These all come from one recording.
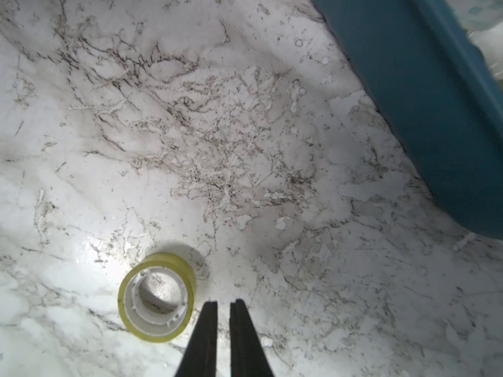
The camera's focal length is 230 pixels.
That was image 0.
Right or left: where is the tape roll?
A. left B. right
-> A.
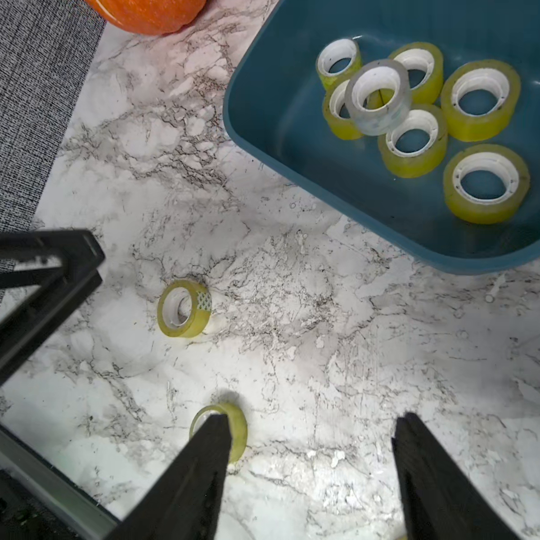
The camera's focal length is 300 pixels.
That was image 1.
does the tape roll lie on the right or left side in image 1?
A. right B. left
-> A.
